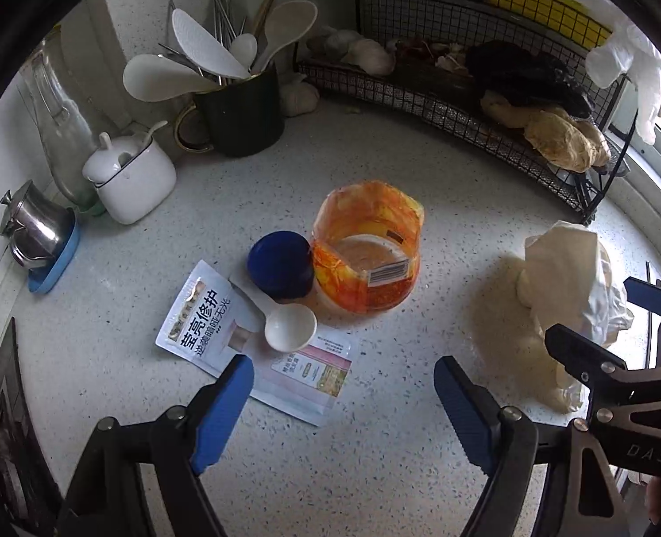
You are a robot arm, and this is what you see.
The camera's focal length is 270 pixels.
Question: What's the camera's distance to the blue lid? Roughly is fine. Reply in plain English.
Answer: Somewhere near 17 centimetres.

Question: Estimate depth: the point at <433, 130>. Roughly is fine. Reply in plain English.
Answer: The camera is 26 centimetres from the point at <433, 130>.

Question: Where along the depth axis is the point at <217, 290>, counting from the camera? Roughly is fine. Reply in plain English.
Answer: 18 centimetres or so.

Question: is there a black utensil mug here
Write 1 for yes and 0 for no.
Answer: 1

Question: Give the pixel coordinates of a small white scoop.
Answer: <289, 326>

